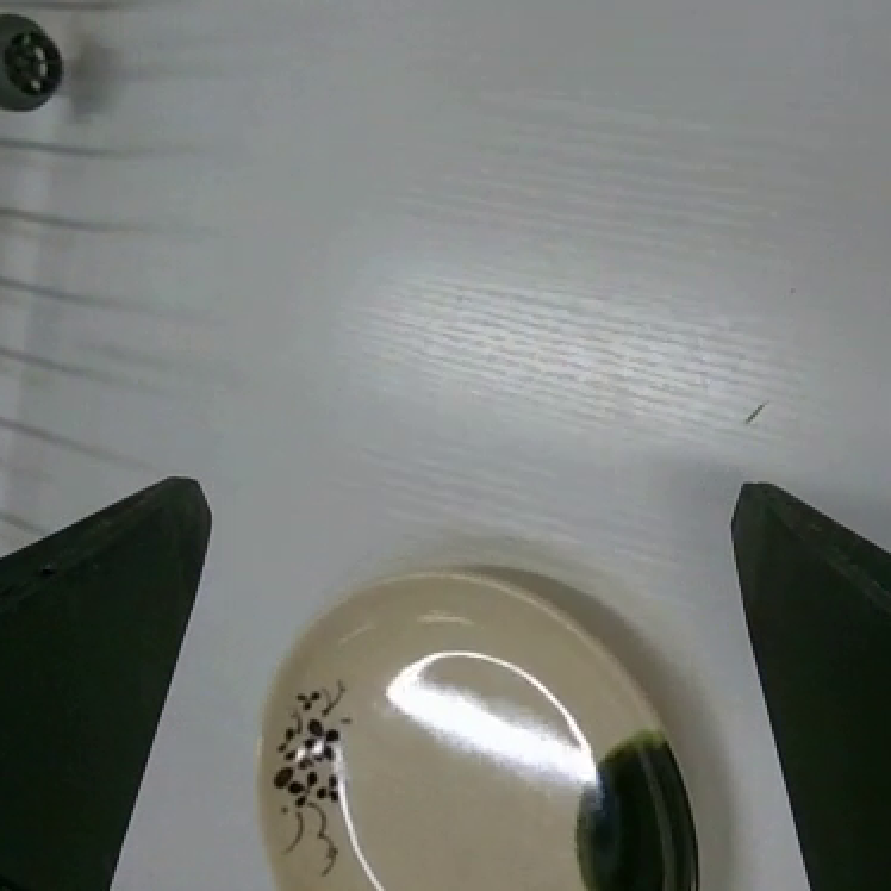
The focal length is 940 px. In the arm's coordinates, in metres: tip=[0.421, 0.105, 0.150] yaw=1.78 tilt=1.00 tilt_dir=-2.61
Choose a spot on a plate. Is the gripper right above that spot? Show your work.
Plate: pixel (472, 796)
Where the gripper would land: (689, 475)
Error right in the picture ≈ -0.070 m
Error up in the picture ≈ -0.102 m
Picture right, in the arm's axes = (cos(yaw), sin(yaw)) = (cos(1.78), sin(1.78)) = (-0.208, 0.978)
Picture up, in the arm's axes = (-sin(yaw), cos(yaw)) = (-0.978, -0.208)
Move = error right × picture right + error up × picture up = -0.070 × (-0.208, 0.978) + (-0.102) × (-0.978, -0.208) = (0.114, -0.047) m
Goal = tip + move = (0.421, 0.105) + (0.114, -0.047) = (0.535, 0.058) m
Length of the move = √(0.114² + (-0.047)²) = 0.123 m
Lined up (within 0.02 m)? 0.123 ≥ 0.02, so no
